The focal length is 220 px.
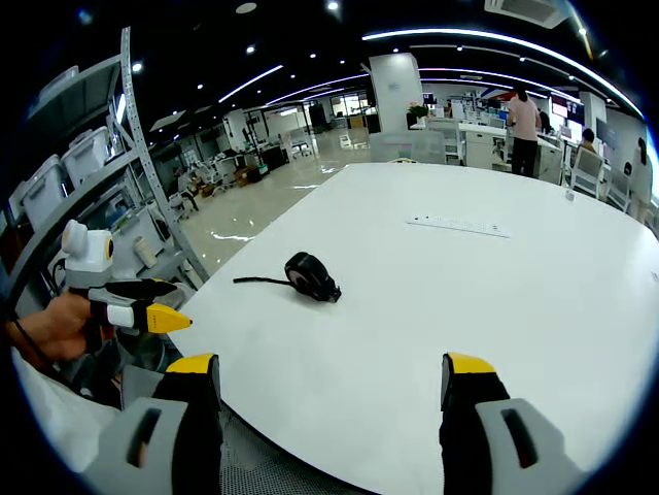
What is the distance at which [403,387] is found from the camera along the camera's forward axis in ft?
0.817

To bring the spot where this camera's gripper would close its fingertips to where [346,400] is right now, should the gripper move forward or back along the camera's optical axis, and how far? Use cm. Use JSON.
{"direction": "forward", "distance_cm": 12.5}

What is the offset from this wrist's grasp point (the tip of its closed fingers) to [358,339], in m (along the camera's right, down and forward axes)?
(0.036, 0.075, 0.203)

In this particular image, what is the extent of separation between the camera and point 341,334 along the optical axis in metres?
0.343

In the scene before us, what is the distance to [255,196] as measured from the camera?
3.575 m

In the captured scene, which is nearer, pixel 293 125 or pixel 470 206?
pixel 470 206

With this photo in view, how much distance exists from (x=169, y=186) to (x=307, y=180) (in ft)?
12.813

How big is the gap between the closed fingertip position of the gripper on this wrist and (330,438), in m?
0.197

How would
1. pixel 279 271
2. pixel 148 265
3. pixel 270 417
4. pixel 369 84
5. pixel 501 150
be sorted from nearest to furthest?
pixel 270 417
pixel 279 271
pixel 148 265
pixel 501 150
pixel 369 84

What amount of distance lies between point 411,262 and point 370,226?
7.34 inches

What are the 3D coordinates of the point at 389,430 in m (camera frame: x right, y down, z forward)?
(0.071, 0.224, 0.203)

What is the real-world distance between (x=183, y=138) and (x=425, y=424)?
7064 millimetres

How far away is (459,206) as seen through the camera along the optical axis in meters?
0.584

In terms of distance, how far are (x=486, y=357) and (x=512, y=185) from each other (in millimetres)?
802

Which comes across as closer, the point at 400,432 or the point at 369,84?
the point at 400,432

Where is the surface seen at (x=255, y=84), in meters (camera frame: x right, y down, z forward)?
(-2.104, -4.578, 4.267)

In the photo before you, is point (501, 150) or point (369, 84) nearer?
point (501, 150)

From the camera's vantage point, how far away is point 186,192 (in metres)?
3.607

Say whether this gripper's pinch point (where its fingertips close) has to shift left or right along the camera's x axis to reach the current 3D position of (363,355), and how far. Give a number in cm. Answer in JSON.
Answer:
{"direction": "right", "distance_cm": 4.2}

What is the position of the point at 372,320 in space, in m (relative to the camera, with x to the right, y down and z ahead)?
(0.065, 0.111, 0.352)

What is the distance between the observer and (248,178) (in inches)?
169.70

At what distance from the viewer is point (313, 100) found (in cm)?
497.6

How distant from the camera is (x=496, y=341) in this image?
0.253 m

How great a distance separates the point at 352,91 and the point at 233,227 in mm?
4994

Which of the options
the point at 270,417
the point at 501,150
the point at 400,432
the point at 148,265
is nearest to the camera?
the point at 400,432

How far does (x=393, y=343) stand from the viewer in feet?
1.011

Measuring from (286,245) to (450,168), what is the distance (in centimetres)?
83.6
